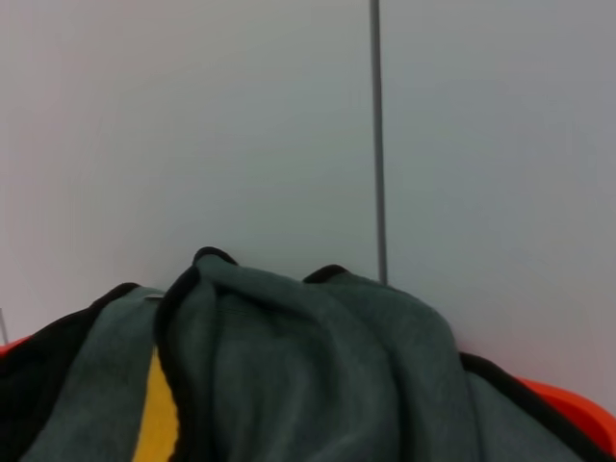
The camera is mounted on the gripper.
what depth is point (202, 408) at
No need to be exact.

Measured from the camera, point (202, 408) is 24 cm away.

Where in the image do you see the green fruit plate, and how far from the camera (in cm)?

I can't see the green fruit plate here.

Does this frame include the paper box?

no

towel visible?

yes

